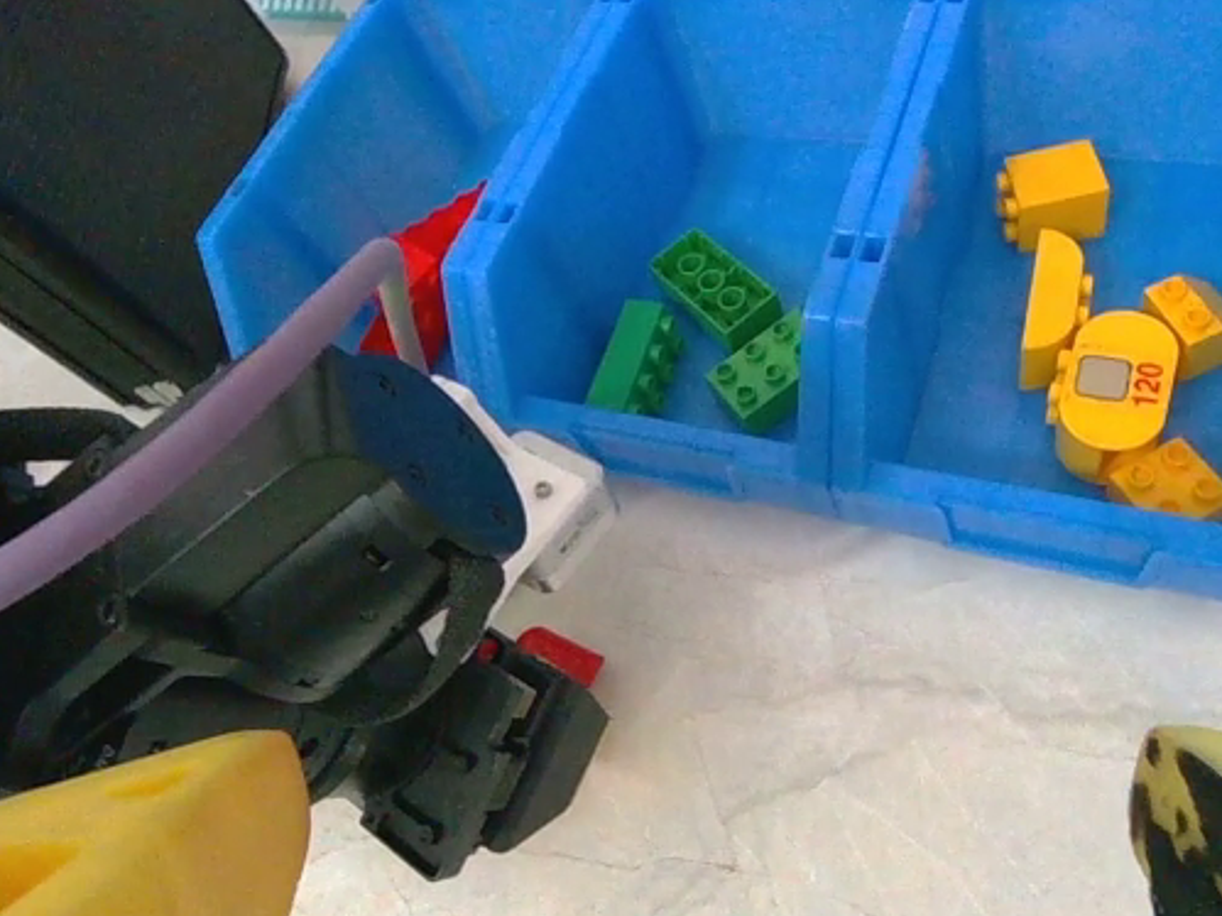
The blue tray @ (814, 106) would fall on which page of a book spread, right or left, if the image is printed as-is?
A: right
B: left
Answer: A
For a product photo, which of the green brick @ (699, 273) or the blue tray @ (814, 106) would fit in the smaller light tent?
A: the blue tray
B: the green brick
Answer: B
